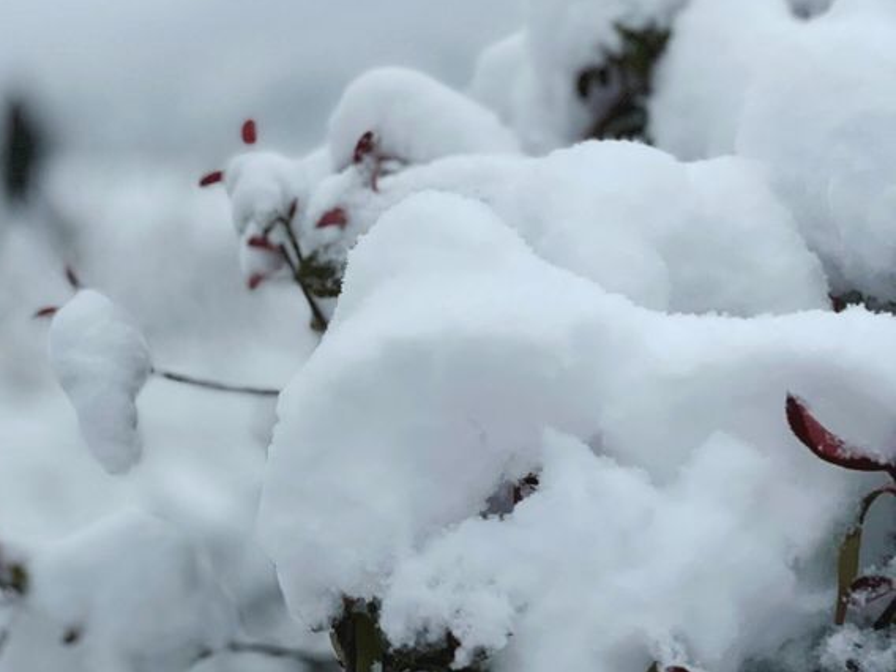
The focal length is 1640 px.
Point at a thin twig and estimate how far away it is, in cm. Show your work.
Pixel: (213, 384)
Edges: (153, 373), (278, 395)
Size in pixels = √((278 - 153)² + (395 - 373)²) = 127 px
Physical size ≈ 5.0 cm
Depth = focal length · physical size / size in pixels = 1640 · 5.0 / 127 = 64.6 cm
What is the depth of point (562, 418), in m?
0.465
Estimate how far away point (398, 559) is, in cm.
45.6
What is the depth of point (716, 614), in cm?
44.6
